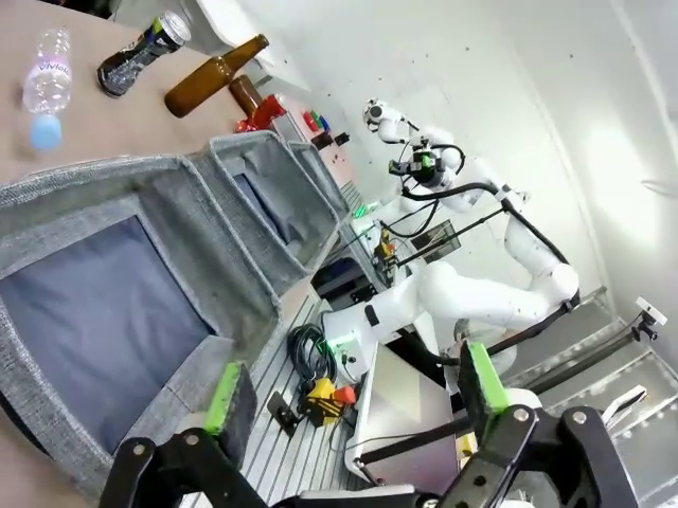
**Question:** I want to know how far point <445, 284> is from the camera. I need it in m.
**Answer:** 0.881 metres

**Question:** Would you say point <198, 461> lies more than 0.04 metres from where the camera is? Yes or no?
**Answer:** yes

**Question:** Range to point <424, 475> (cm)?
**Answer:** 83.0 centimetres

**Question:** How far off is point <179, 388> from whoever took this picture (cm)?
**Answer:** 32.6 centimetres

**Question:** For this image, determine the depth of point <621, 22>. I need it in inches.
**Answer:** 51.9 inches

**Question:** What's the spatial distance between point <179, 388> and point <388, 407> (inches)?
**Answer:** 30.9 inches

